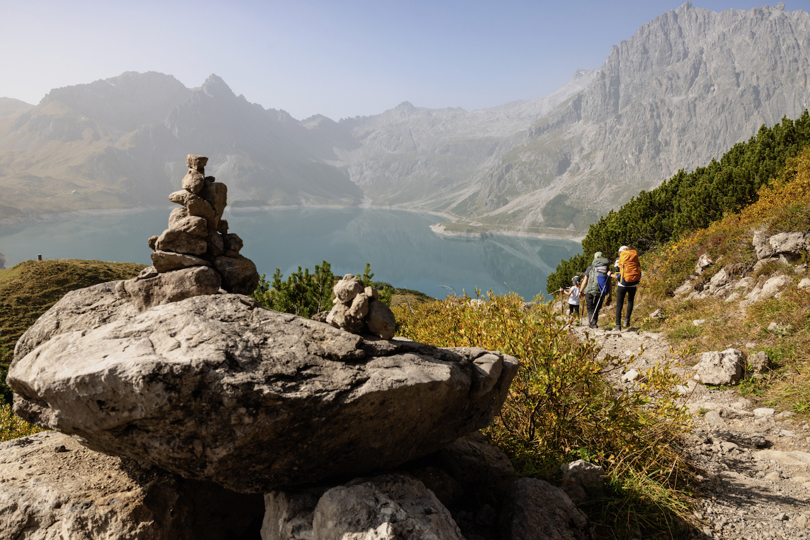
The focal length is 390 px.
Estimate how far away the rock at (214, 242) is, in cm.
566.8
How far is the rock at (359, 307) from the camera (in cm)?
472.7
